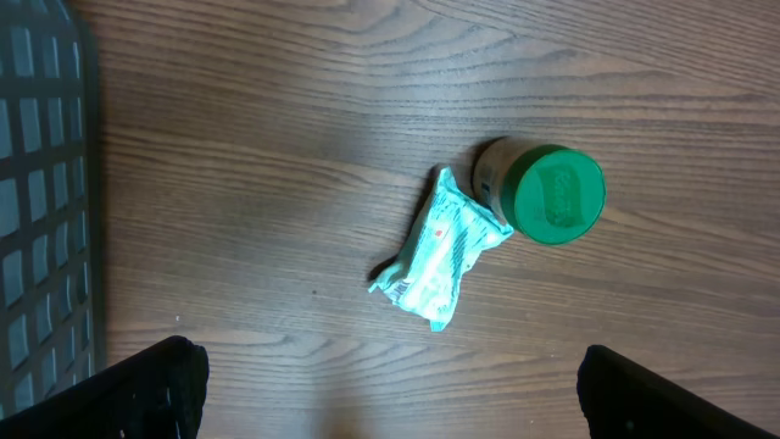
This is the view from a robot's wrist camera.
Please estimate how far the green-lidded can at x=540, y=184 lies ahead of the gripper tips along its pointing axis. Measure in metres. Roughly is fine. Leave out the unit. 0.17
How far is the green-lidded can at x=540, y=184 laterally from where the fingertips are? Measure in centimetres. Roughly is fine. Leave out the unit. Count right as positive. 10
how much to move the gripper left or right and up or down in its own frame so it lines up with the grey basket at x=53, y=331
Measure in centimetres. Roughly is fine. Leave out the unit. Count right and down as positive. (-20, 9)
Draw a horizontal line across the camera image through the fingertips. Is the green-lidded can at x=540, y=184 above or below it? above
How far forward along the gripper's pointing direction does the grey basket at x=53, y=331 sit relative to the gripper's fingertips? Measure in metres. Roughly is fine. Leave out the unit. 0.11
